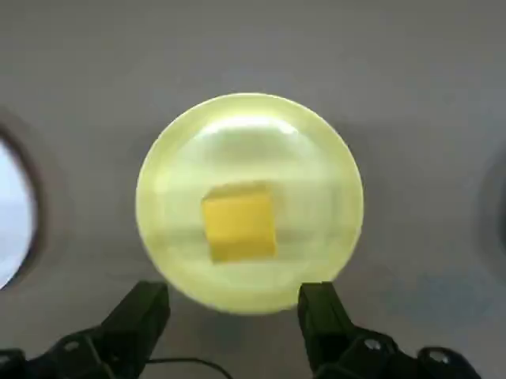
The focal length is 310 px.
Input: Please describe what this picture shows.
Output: A yellow block rests on a round, pale yellow plate on a grey surface, with two black gripper fingers at the bottom and part of a white object at the left edge.
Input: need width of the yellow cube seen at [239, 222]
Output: 5.0 centimetres
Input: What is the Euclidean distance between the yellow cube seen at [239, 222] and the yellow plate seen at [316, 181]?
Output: 7.8 centimetres
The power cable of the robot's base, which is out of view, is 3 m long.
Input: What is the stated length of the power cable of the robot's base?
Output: The power cable of the robot's base is stated to be 3 m long.
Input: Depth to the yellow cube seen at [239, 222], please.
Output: 22.1 centimetres
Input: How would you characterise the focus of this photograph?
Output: Soft and slightly blurry
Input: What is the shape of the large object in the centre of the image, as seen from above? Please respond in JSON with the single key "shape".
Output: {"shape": "circle"}
